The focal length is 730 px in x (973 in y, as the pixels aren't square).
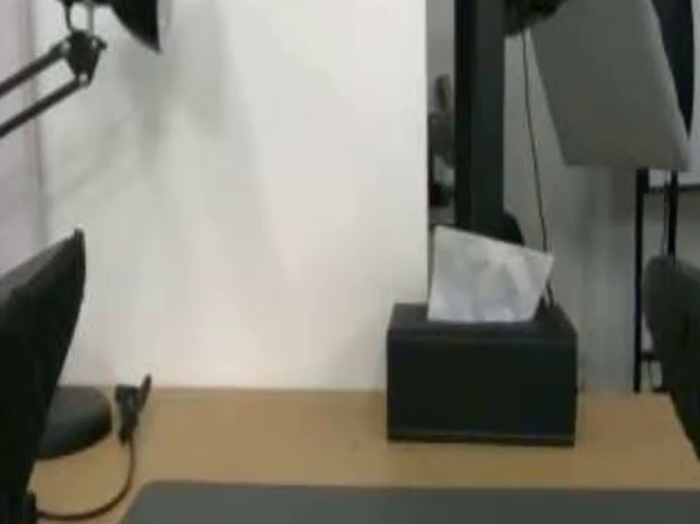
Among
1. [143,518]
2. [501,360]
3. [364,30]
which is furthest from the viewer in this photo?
[364,30]

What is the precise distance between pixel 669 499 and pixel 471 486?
17.2cm

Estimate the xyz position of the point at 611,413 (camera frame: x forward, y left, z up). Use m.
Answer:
(0.855, -0.299, -0.131)

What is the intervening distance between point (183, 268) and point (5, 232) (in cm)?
24.7

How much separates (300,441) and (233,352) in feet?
0.66

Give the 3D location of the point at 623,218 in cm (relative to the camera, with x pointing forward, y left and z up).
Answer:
(306.4, -111.2, 13.5)

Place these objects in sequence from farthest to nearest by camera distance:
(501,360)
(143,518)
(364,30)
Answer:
(364,30) → (501,360) → (143,518)

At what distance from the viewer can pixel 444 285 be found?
2.701ft

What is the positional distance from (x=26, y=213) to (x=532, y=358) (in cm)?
66.8

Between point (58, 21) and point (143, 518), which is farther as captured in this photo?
point (58, 21)

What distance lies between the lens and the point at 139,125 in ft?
3.15

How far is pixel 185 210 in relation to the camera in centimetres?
96.2

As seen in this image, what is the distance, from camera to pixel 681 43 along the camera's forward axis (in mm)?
1986

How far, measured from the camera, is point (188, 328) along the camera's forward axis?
97.4 cm

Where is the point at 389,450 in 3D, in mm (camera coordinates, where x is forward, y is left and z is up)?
(779, -40, -151)

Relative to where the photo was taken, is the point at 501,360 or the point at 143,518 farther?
the point at 501,360

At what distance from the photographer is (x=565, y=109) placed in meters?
2.19

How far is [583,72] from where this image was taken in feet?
6.73

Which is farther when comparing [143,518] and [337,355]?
[337,355]

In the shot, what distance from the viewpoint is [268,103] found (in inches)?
36.94

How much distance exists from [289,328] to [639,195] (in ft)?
7.83

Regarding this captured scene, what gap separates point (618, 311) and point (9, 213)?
266.3 cm

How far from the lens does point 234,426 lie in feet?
2.78
